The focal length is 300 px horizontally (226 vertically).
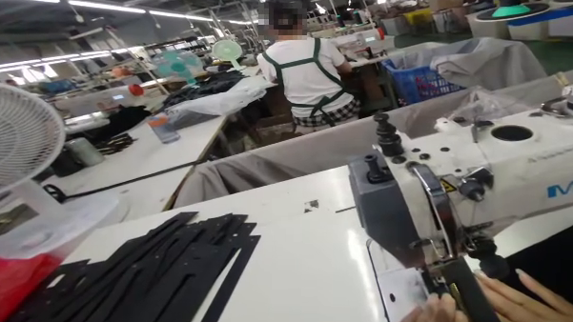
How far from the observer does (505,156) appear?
19.7cm

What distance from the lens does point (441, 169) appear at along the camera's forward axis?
0.209m

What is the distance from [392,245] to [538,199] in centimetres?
12.1

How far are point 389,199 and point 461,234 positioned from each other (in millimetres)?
75

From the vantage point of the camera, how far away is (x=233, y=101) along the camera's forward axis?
1572 mm

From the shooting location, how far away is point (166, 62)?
253.8 cm

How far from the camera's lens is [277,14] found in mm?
1332

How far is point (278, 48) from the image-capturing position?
1.424m

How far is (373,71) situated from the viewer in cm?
209.6

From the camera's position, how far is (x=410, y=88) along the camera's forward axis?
136.8 centimetres

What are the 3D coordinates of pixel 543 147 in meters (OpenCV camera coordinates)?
(0.188, -0.008, 0.190)

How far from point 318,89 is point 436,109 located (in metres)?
0.684

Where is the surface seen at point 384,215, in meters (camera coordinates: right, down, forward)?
(0.073, 0.053, 0.230)

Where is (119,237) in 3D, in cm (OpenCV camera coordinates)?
(-29.4, 17.0, 70.2)

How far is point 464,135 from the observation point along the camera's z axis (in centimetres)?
23.1

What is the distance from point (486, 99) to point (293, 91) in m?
0.930
